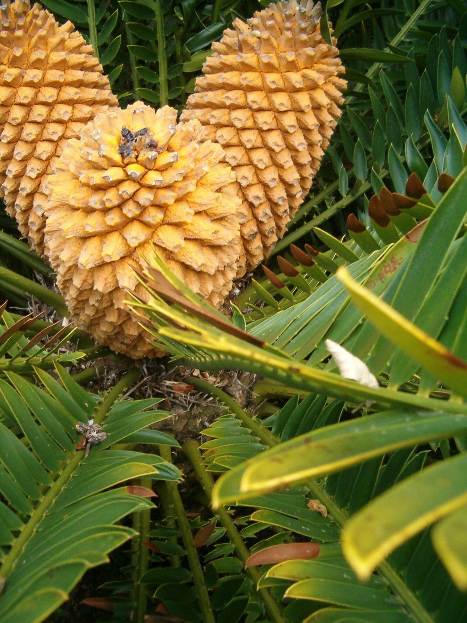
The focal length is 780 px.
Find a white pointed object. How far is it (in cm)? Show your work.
Position in the image: (351, 366)
Endpoints: (325, 342), (378, 388)
Size in pixels = sqrt((378 - 325)**2 + (388 - 342)**2) = 70 px
Real size ~ 7.4 cm
Depth = focal length * real size / size in pixels = 780 * 7.4 / 70 = 82.5 cm
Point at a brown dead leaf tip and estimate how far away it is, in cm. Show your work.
Position in the image: (284, 553)
Endpoints: (244, 563), (319, 548)
Size in pixels = sqrt((319 - 244)**2 + (563 - 548)**2) = 76 px
Real size ~ 9.7 cm
Depth = focal length * real size / size in pixels = 780 * 9.7 / 76 = 99.6 cm
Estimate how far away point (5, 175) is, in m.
1.472
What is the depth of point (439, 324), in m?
0.866
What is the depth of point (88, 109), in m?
1.469
